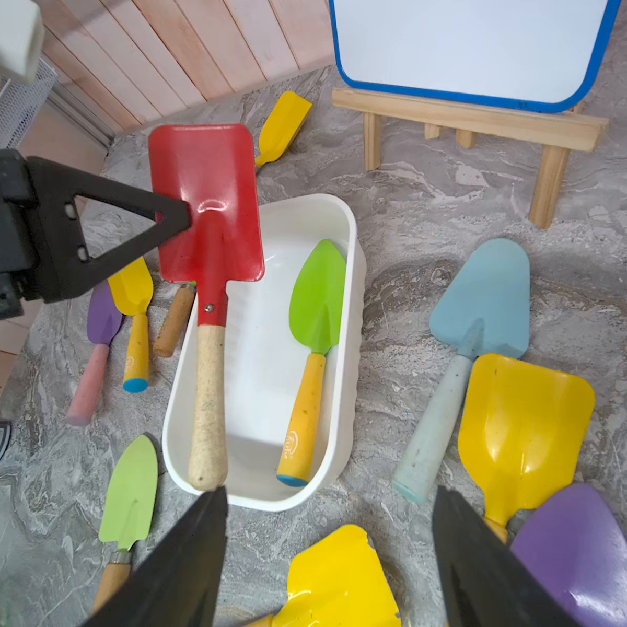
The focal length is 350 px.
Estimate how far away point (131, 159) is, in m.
0.663
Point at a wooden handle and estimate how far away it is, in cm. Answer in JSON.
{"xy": [209, 401], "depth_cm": 19.9}
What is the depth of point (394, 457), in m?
0.280
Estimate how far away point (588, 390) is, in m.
0.222
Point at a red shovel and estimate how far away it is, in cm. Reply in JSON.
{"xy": [207, 217], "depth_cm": 22.4}
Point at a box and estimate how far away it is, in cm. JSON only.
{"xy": [264, 391], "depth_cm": 35.0}
